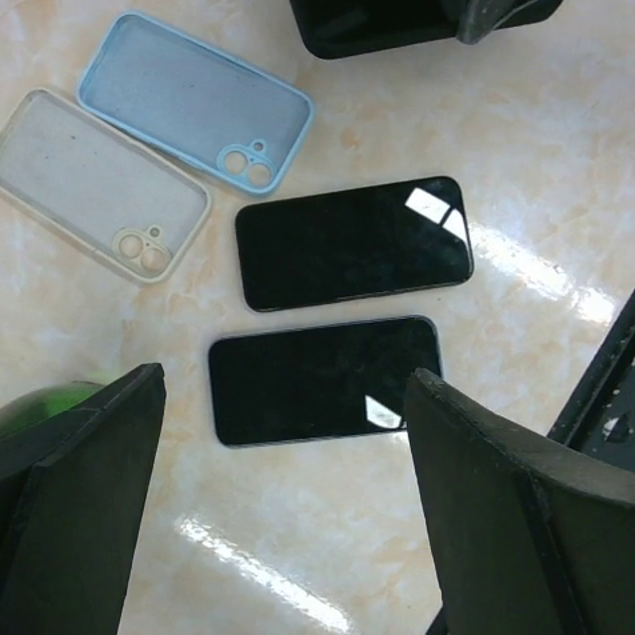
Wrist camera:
Prompt: Okay, and how long is the empty light blue case seen at (195, 102)? In cm, please. Roughly is fine. Just the number.
Response: 15

Prompt: Any idea how wide the empty light blue case seen at (195, 102) is? In cm, please. Roughly is fine. Just the number.
Response: 8

Prompt: Estimate how far from the lens the empty whitish case seen at (98, 182) is. In cm, please. Roughly is fine. Just the number.
Response: 35

Prompt: What's the depth of the empty light blue case seen at (195, 102) in this frame? In cm, please. Roughly is fine. Just the number.
Response: 35

